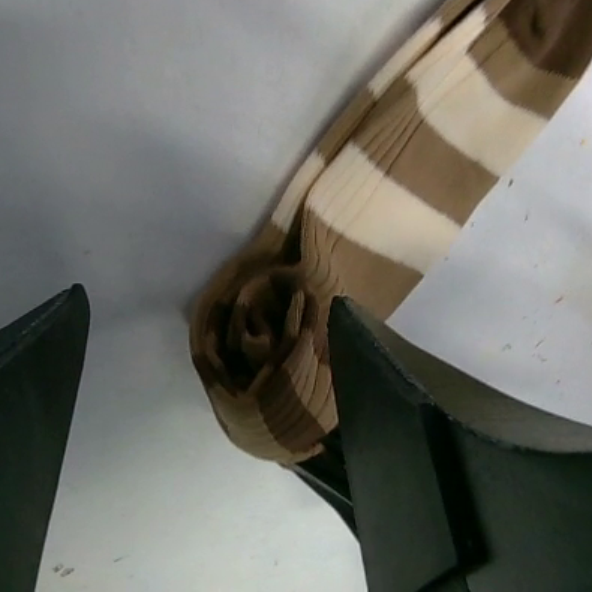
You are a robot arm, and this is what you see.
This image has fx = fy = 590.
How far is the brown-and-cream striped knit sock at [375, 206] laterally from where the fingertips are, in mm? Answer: The side-to-side move that centers the gripper on the brown-and-cream striped knit sock at [375, 206] is 52 millimetres to the right.
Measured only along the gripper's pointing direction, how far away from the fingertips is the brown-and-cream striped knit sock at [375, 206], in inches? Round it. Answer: The forward distance from the fingertips along the tool axis to the brown-and-cream striped knit sock at [375, 206] is 2 inches.
